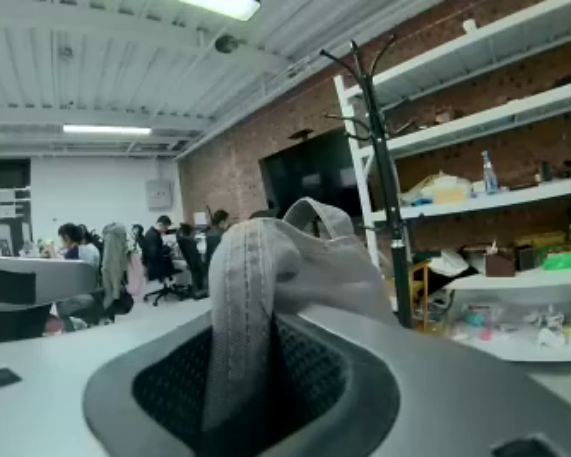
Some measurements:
Between the spot at (173, 106) and the spot at (200, 269), the one more in the foreground is the spot at (200, 269).
Between the spot at (168, 77) and the spot at (139, 190), the one more in the foreground is the spot at (168, 77).
Between the spot at (286, 53) and the spot at (154, 177), the one more in the foreground is the spot at (286, 53).
The spot at (194, 89) sits 2.95 m from the camera.
